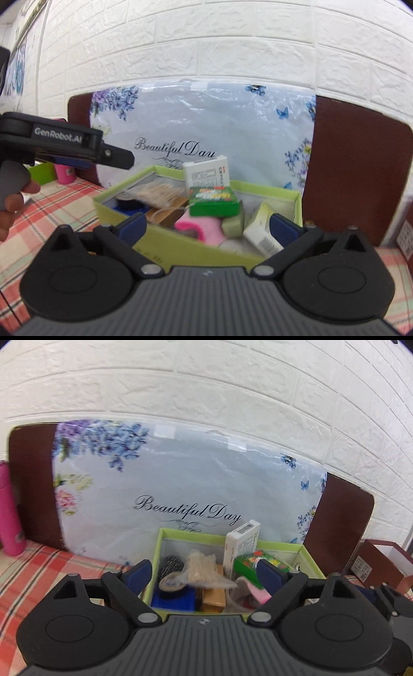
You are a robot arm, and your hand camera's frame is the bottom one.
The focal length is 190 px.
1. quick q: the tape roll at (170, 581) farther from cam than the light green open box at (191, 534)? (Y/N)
N
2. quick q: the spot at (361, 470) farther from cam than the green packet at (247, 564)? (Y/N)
Y
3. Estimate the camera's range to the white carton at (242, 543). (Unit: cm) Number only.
28.0
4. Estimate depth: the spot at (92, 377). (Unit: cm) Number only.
21.4
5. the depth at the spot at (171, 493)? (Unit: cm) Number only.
29.2
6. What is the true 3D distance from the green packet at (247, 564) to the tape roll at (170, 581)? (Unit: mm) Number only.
110
